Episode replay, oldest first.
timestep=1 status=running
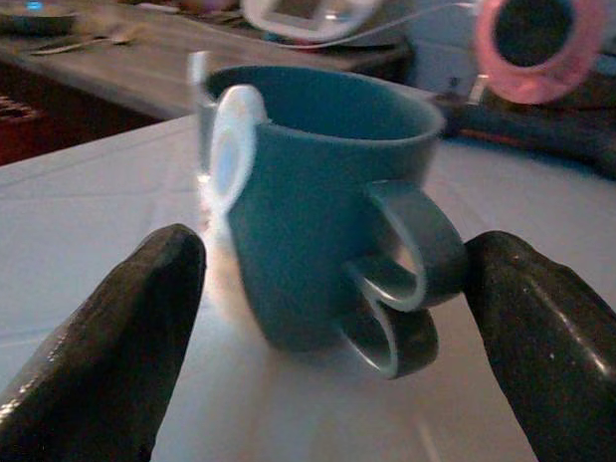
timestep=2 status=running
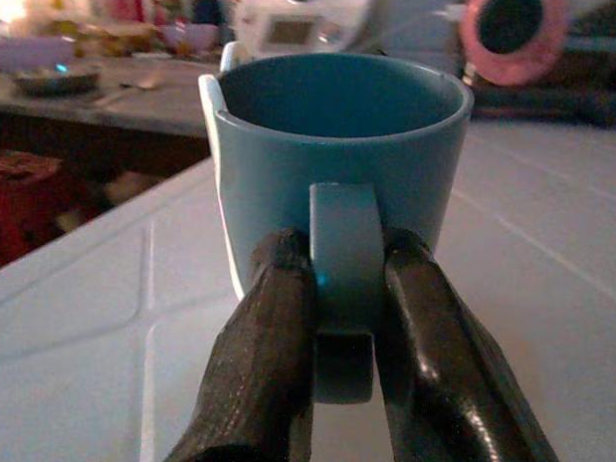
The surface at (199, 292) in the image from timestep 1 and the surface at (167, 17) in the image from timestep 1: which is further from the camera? the surface at (167, 17) in the image from timestep 1
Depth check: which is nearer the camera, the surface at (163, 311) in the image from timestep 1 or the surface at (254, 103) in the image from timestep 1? the surface at (163, 311) in the image from timestep 1
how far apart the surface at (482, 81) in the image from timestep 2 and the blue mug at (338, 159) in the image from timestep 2 about 561 mm
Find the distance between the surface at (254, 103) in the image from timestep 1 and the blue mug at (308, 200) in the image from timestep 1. about 28 mm
